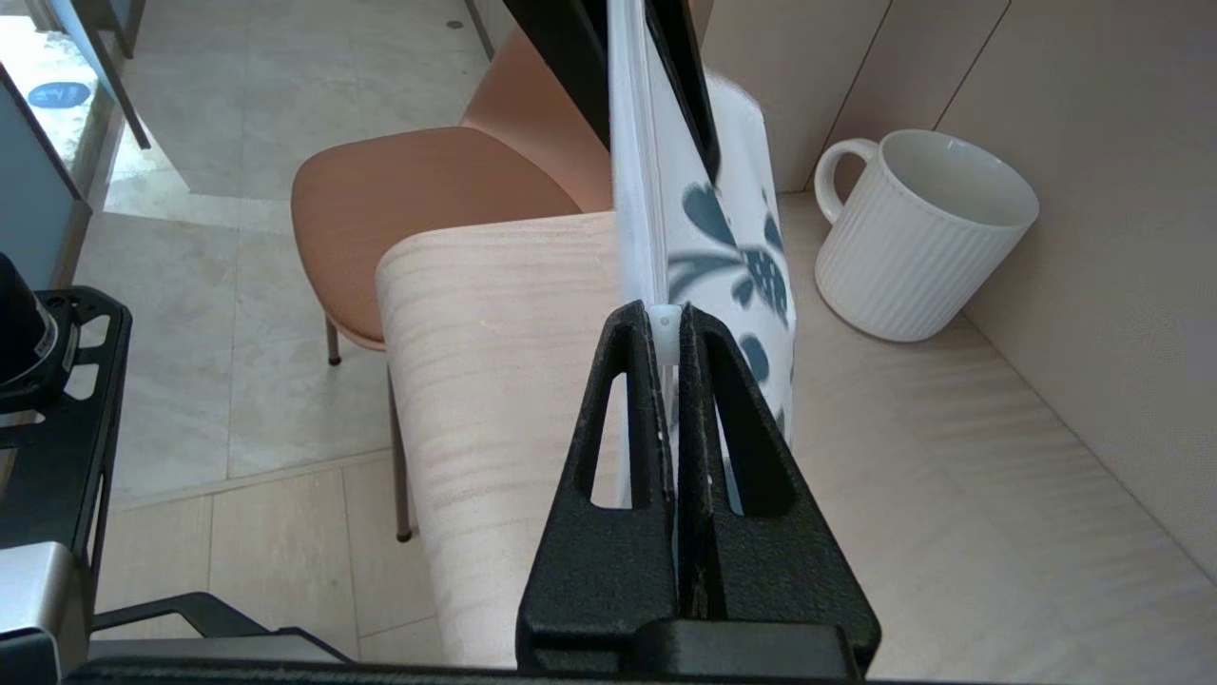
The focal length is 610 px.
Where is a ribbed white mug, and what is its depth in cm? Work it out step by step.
Position in the image: (912, 238)
Opposite edges: (828, 305), (968, 142)
Size in pixels = sqrt((968 - 828)^2 + (305 - 142)^2) = 215 px
Real size: about 12.2 cm
Depth = focal length * real size / size in pixels = 610 * 12.2 / 215 = 34.6 cm
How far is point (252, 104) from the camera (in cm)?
177.6
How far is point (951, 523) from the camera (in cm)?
29.2
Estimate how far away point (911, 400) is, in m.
0.345
